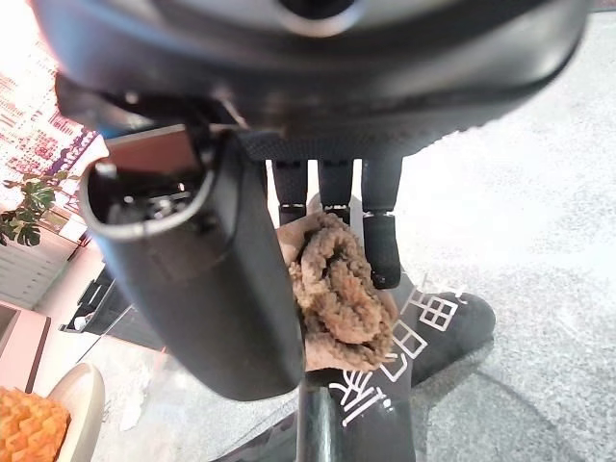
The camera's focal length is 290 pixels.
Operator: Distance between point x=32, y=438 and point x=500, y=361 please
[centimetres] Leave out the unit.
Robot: 56.4
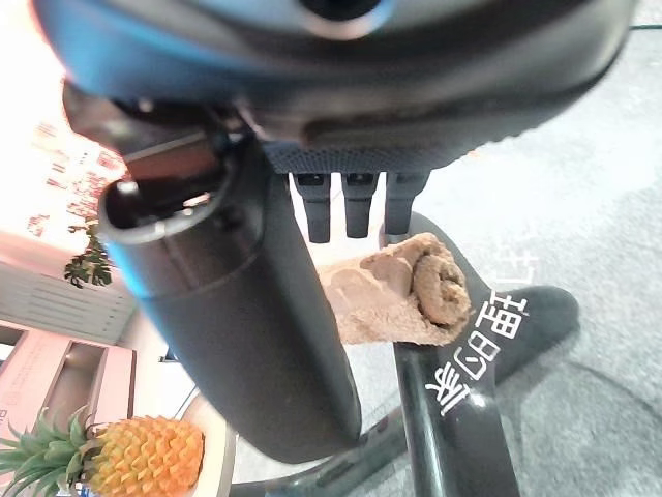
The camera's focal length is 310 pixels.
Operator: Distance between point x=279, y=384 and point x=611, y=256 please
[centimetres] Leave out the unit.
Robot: 56.9
